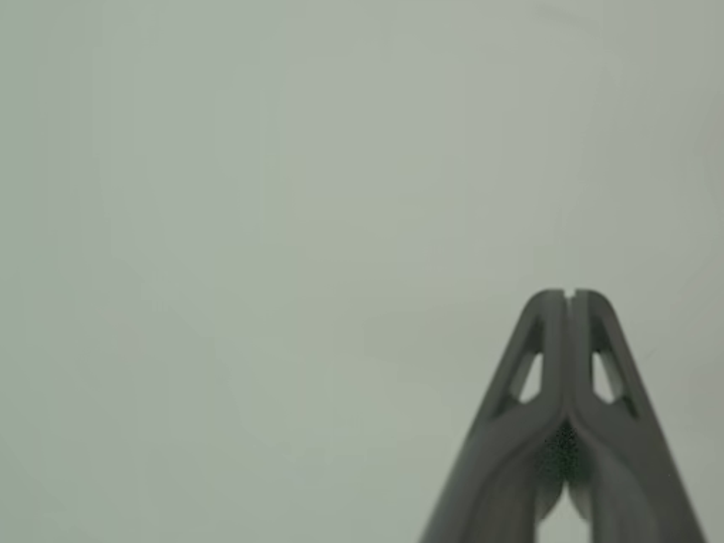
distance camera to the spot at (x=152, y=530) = 88.2 cm.
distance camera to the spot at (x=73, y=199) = 67.6 cm.
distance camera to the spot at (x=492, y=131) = 56.2 cm.
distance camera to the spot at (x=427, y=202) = 60.7 cm.
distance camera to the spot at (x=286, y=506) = 82.8 cm.
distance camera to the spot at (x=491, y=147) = 56.9 cm.
